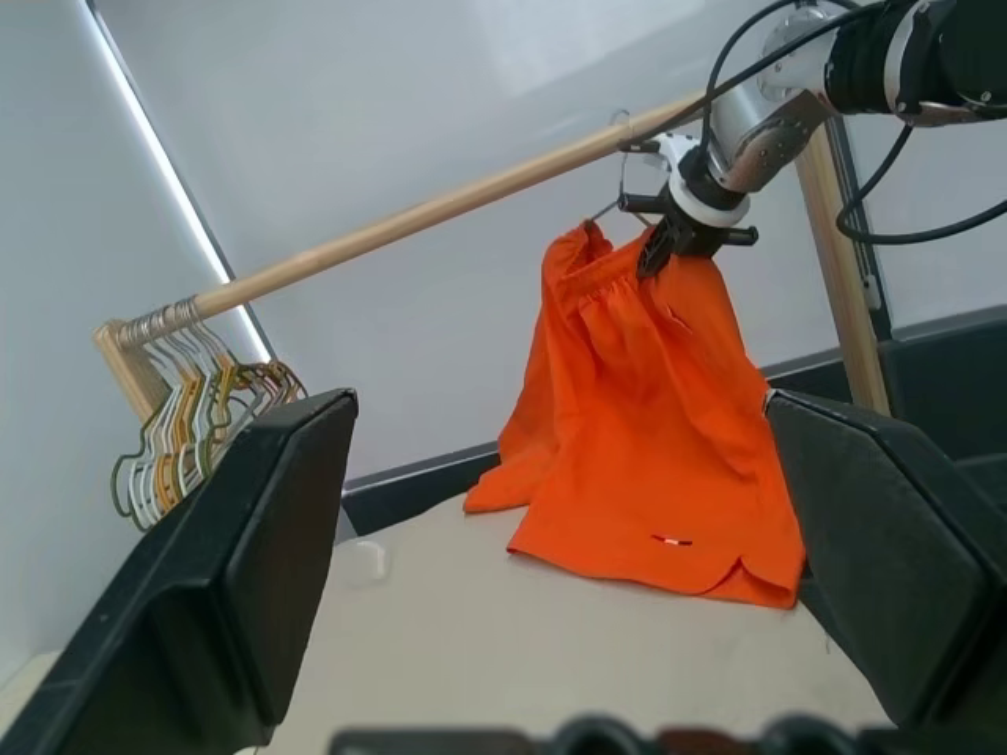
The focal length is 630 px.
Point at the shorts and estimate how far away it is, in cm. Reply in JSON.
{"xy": [645, 427], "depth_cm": 60.8}
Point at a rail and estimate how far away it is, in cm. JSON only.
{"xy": [457, 208], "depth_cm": 67.5}
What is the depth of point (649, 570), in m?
0.47
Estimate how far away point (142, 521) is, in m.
0.62
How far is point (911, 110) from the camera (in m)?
0.31
